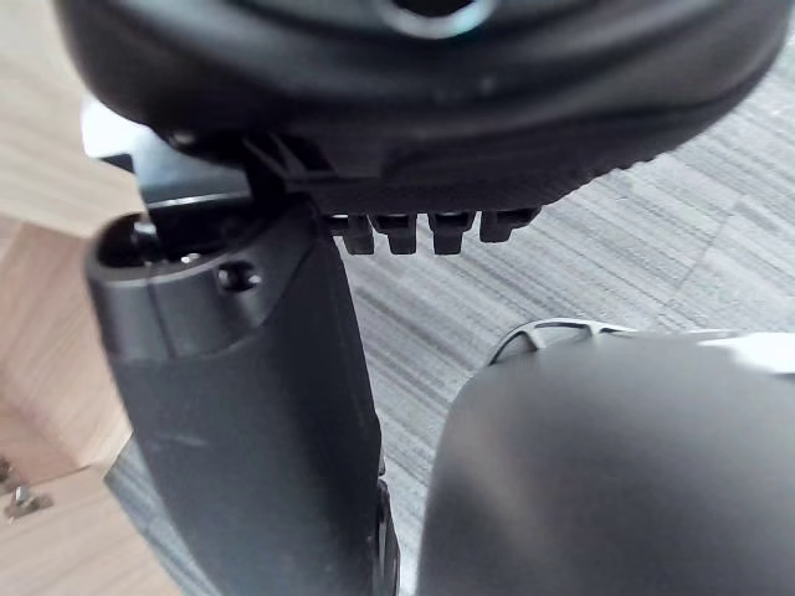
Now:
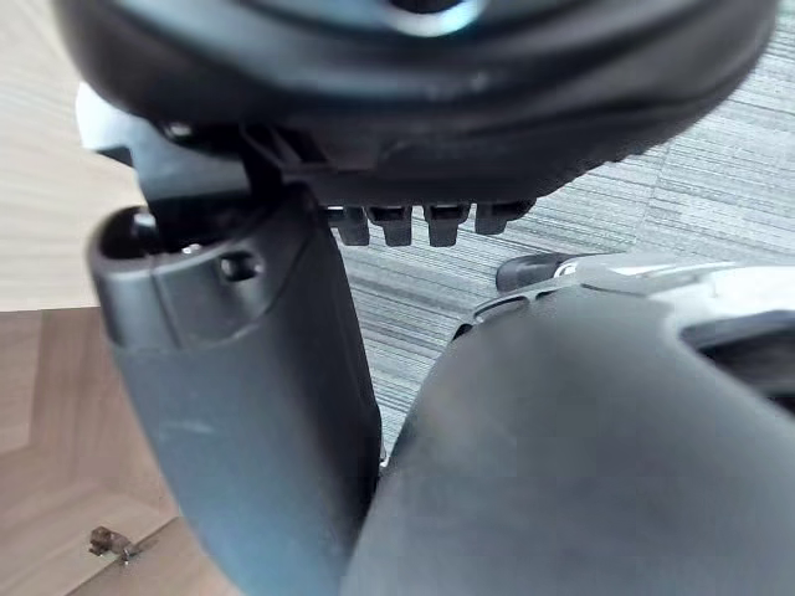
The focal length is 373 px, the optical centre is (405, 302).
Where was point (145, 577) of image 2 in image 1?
[31, 526]
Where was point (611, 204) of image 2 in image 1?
[627, 309]
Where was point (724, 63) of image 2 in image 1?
on the gripper
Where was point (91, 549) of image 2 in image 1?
out of view
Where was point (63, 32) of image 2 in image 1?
on the gripper
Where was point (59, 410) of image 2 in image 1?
[8, 316]
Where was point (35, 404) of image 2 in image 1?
out of view
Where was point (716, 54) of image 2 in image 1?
on the gripper
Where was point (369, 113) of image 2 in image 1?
on the gripper
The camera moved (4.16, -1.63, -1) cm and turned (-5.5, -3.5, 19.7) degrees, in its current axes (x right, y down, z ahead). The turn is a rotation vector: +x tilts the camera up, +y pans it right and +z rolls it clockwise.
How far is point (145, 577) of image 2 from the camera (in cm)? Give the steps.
In image 1: (31, 526)
Lens distortion: too large to triangulate
Depth by eye ≈ 55.1 cm
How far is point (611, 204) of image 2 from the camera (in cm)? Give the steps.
In image 1: (627, 309)
Lens distortion: small
With the camera's turn undone = (627, 309) rotated by (5.5, 3.5, -19.7) degrees = (644, 190)
Parallax in x = 644 - 611 = 33 px
Pixels from centre = 644 - 405 = 239 px
Depth = (focal length * move right - pixels from centre * move ahead) / parallax = (373 * 4.16 - 239 * (-1)) / 33 = (1551.68 - (-239)) / 33 = 1790.68 / 33 = 54.3 cm
